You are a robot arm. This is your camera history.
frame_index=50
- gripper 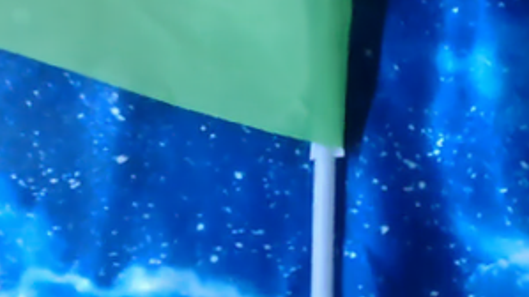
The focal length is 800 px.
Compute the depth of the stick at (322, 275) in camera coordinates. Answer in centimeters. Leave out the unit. 27.5
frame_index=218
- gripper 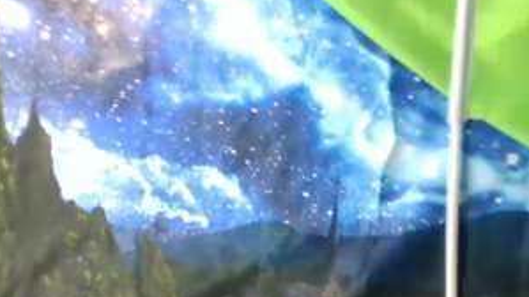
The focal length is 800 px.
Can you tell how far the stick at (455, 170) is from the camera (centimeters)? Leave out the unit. 58.1
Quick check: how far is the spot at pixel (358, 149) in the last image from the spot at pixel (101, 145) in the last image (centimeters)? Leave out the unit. 22.2
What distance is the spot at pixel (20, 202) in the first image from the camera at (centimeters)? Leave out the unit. 29.8
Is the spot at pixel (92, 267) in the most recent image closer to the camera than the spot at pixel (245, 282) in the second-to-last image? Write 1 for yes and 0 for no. 0
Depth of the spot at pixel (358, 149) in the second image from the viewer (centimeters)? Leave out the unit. 60.7
